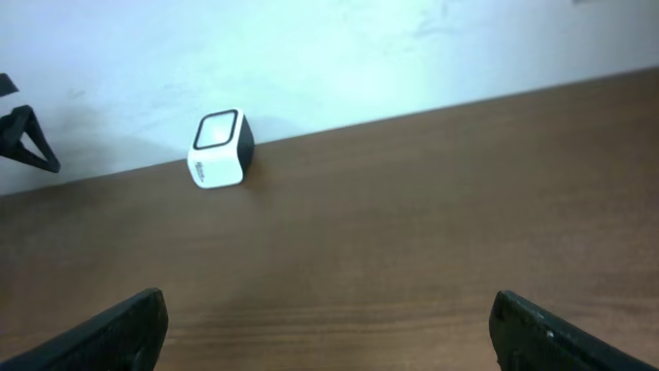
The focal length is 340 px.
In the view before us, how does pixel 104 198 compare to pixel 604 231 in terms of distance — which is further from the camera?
pixel 104 198

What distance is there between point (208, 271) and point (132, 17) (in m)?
0.450

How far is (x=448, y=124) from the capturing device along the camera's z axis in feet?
1.804

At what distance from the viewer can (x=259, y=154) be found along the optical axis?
627 millimetres

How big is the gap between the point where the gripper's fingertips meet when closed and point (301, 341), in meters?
0.229

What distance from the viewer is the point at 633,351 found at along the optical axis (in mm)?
230

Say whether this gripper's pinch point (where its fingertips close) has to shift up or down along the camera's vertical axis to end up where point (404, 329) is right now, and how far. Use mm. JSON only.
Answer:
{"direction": "down", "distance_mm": 88}

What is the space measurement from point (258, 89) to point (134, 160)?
333 mm

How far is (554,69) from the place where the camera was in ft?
1.809

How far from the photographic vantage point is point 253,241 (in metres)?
0.425

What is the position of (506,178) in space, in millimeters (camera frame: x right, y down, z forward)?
(220, -7, 407)

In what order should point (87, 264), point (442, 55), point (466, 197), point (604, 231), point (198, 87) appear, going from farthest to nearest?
1. point (198, 87)
2. point (442, 55)
3. point (87, 264)
4. point (466, 197)
5. point (604, 231)

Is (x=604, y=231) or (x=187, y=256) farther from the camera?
(x=187, y=256)

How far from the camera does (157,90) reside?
62.0 cm

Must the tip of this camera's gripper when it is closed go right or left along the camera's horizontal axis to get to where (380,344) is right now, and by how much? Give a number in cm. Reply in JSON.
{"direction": "right", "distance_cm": 4.5}

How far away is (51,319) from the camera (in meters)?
0.393

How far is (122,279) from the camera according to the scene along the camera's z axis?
1.389ft

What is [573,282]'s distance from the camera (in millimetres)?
280

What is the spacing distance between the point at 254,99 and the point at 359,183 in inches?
10.98

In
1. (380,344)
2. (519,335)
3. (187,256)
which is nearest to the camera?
(519,335)

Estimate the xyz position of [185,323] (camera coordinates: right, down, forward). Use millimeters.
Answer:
(-146, 143, 344)

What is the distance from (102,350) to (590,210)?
0.414 meters

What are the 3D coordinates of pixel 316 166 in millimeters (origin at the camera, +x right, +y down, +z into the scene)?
(-16, -29, 542)

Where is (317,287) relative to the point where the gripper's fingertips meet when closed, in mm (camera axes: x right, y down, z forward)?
(-9, 70, 247)

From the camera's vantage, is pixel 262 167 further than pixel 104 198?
No

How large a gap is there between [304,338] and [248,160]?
357 millimetres

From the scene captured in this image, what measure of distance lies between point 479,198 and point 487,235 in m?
0.061
